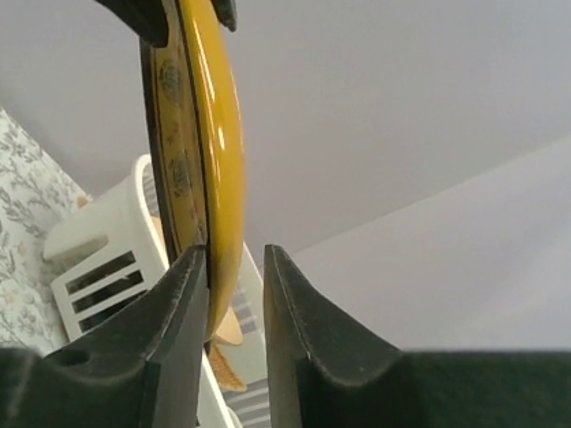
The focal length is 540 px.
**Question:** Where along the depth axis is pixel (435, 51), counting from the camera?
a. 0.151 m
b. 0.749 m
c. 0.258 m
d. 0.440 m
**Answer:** b.

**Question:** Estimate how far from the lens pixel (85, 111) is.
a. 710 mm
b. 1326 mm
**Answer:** a.

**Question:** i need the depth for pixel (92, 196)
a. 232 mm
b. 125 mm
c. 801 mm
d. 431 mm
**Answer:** c.

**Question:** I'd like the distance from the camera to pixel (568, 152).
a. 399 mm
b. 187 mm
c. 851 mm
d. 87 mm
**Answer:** c.

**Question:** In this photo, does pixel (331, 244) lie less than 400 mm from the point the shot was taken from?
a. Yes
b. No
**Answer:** b.

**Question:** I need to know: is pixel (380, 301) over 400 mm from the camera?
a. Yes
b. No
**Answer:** a.

